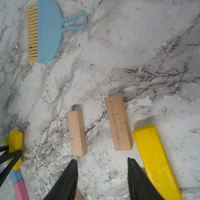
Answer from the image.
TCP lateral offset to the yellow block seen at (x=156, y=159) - Right by 7.1 centimetres.
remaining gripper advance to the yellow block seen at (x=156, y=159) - 3.7 centimetres.
